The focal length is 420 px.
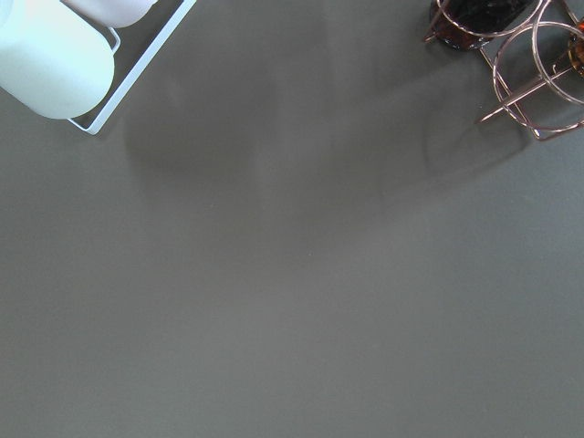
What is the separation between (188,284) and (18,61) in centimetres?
21.7

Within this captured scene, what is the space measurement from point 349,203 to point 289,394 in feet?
0.59

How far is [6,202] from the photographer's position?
39.6cm

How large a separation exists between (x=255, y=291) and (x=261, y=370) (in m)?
0.07

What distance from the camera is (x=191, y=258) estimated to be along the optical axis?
1.272 ft

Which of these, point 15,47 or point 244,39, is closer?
point 15,47

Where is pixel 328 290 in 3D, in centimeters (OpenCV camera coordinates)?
(3.2, 6.2, 38.2)

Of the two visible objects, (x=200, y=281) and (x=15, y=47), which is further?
(x=200, y=281)

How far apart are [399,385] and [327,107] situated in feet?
0.85

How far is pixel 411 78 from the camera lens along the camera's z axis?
0.39 m

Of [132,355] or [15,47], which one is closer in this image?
[15,47]

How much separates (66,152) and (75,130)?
0.02 meters

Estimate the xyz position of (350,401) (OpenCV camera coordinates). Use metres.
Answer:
(0.052, 0.160, 0.377)

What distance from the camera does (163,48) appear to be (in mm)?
398

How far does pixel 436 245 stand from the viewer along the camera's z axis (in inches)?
14.96

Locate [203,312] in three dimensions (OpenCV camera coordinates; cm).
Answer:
(-8.0, 8.3, 38.5)

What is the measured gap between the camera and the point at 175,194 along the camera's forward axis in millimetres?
391

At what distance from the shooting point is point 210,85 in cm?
39.5

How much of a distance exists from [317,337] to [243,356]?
0.07 m

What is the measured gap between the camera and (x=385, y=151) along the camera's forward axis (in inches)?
15.20

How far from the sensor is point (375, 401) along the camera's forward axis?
0.38 m
